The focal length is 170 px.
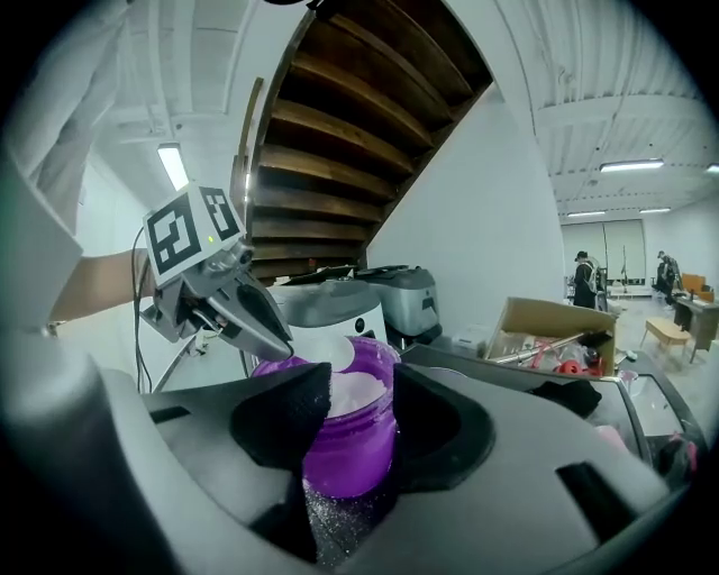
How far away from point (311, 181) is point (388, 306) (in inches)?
40.25

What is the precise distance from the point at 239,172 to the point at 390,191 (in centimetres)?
131.4

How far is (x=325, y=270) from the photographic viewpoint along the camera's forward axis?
64.4cm

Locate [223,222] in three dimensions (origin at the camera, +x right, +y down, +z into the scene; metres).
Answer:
(-0.125, -0.055, 0.127)

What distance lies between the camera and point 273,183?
3.333ft

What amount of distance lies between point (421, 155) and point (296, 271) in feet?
5.521

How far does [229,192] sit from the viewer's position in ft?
4.056

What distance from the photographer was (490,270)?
1.068m

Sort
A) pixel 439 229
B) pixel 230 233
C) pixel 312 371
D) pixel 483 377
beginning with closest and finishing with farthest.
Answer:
1. pixel 312 371
2. pixel 230 233
3. pixel 483 377
4. pixel 439 229

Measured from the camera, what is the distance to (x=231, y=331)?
0.131 metres

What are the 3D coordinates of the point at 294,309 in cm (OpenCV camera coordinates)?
(-19.7, 8.4, 49.7)

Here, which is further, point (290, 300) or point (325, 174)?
point (325, 174)

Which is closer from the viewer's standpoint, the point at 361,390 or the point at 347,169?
the point at 361,390

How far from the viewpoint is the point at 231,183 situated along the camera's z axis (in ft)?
4.066

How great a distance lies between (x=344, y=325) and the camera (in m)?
0.555

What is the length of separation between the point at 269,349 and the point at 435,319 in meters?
1.237

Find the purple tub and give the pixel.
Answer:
[346,455]

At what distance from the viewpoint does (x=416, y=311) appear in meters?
1.045
